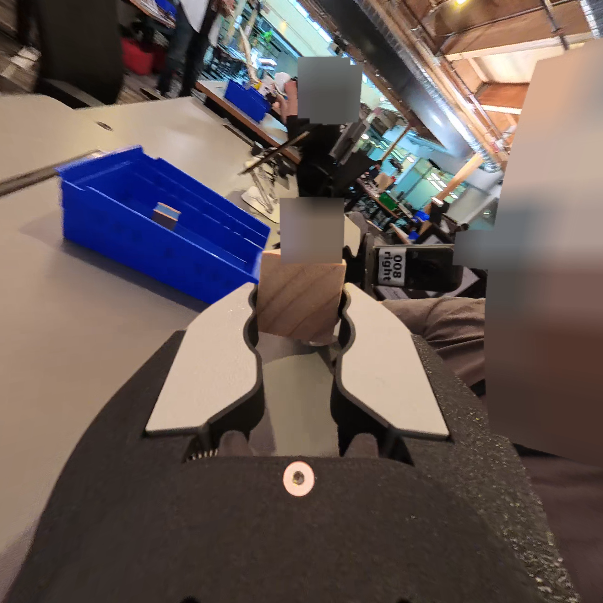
Prompt: I need the depth offset of pixel (345,1) relative to pixel (21,3), please.
a) 0.776 m
b) 2.387 m
c) 1.361 m
d) 0.443 m
Response: b)

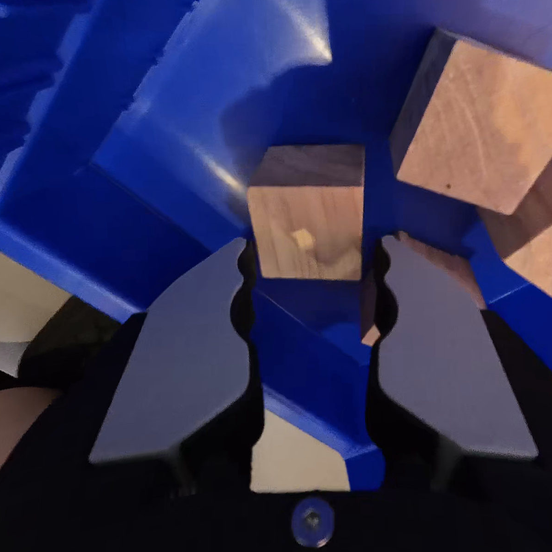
Prompt: I need the depth offset of pixel (10,432) relative to pixel (232,16), please.
a) 0.117 m
b) 0.227 m
c) 0.061 m
d) 0.031 m
Response: a)

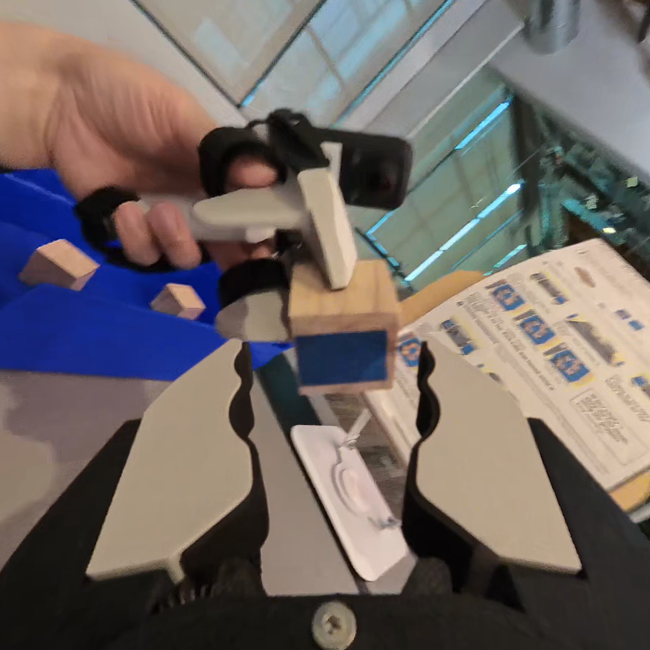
Prompt: I need the depth offset of pixel (325,359) relative to pixel (221,479), please.
a) 0.036 m
b) 0.069 m
c) 0.131 m
d) 0.019 m
Response: b)

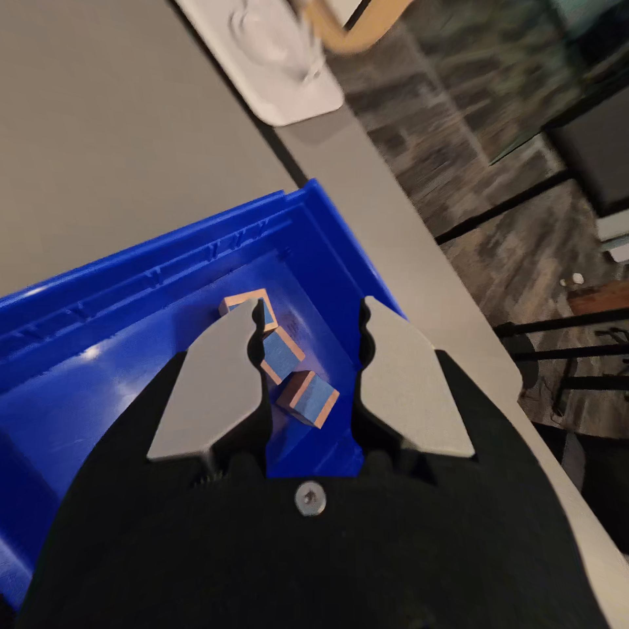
Prompt: I need the depth offset of pixel (569,231) relative to pixel (62,173), please.
a) 0.806 m
b) 1.393 m
c) 2.407 m
Response: c)

